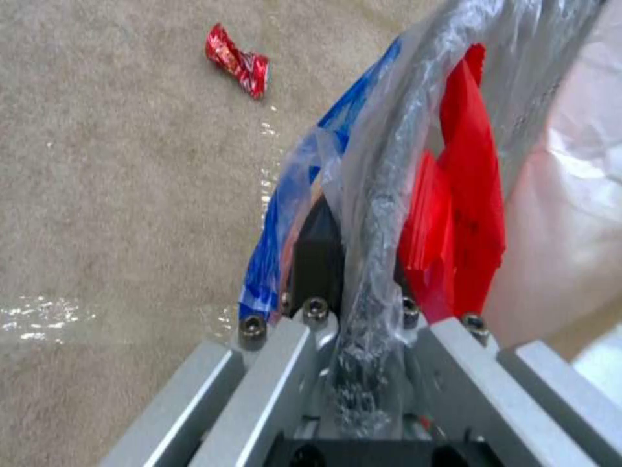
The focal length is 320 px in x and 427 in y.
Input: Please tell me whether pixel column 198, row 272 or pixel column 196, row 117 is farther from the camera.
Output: pixel column 196, row 117
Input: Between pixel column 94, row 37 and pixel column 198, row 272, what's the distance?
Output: 344 mm
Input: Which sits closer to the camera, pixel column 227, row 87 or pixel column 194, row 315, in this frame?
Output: pixel column 194, row 315
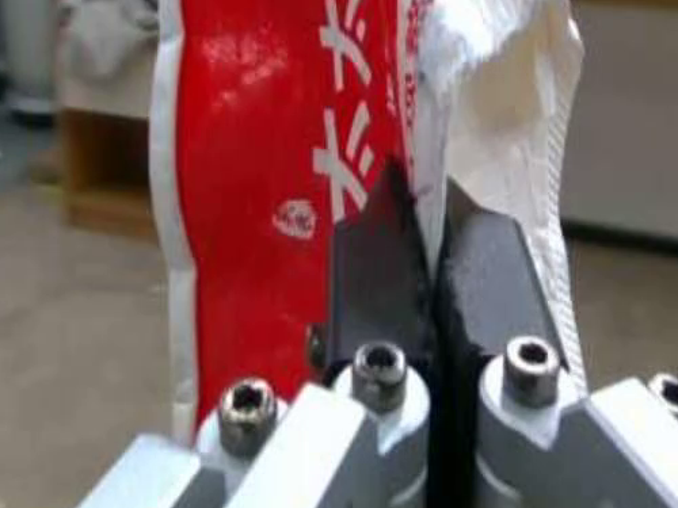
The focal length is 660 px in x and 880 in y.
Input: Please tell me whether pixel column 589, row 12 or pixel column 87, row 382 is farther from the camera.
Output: pixel column 589, row 12
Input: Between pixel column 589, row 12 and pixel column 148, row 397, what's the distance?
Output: 1453 mm
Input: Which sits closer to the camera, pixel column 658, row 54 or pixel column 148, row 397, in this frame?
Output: pixel column 148, row 397
